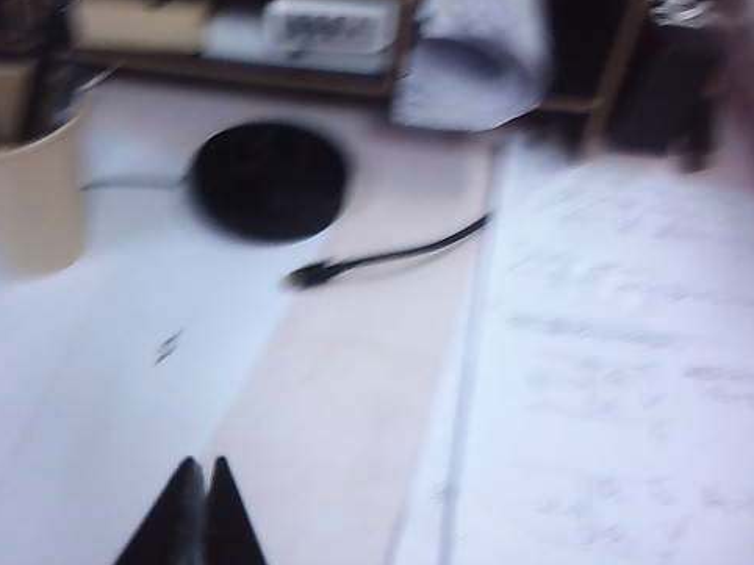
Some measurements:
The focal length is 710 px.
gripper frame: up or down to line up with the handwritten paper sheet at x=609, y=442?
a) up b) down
b)
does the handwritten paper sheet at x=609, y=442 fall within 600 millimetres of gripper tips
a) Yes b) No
a)
